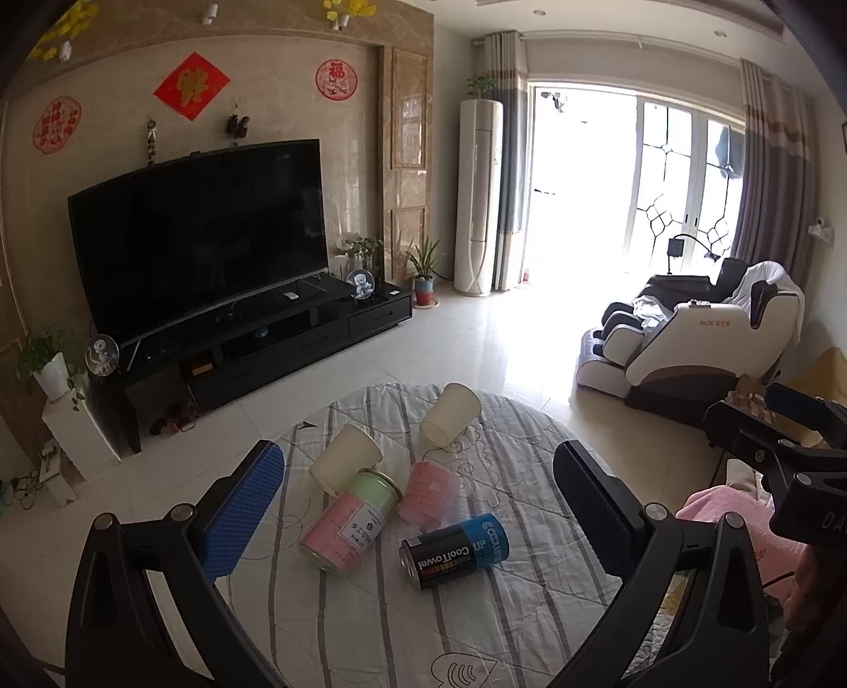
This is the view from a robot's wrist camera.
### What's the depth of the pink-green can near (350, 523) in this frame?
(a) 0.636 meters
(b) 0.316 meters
b

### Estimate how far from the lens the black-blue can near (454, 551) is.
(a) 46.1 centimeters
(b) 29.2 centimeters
b

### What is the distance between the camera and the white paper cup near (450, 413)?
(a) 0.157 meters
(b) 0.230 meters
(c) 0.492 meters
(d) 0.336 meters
c

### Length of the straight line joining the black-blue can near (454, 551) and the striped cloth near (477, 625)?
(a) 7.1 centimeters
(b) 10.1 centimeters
b

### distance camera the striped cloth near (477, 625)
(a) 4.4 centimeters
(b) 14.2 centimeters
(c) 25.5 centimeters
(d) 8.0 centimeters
c

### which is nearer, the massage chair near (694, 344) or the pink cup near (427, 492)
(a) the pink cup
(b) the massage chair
a

